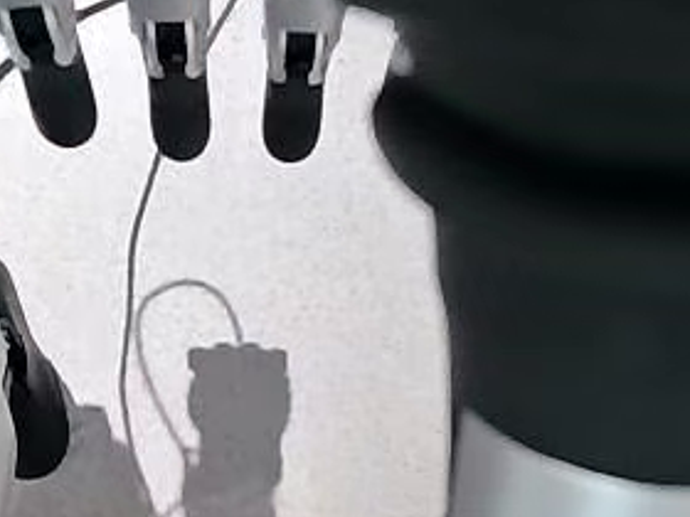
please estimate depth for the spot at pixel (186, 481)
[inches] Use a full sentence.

The spot at pixel (186, 481) has a depth from the camera of 25.1 inches.

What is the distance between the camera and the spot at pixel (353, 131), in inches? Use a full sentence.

Looking through the camera, the spot at pixel (353, 131) is about 26.3 inches away.

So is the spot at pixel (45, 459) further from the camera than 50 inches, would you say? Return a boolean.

false

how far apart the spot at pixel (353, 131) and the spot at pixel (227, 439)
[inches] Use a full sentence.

The real-world distance between the spot at pixel (353, 131) and the spot at pixel (227, 439) is approximately 11.3 inches.

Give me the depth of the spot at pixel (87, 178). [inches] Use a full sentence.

Measured from the camera, the spot at pixel (87, 178) is 23.5 inches away.

